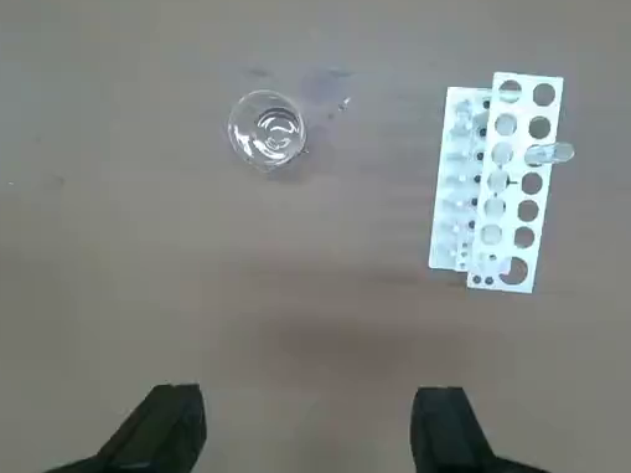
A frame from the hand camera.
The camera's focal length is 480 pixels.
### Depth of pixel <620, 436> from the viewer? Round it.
61 cm

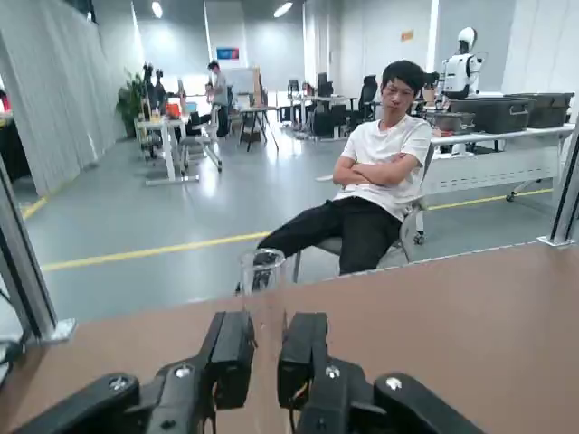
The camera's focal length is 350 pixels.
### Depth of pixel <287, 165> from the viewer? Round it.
511 cm

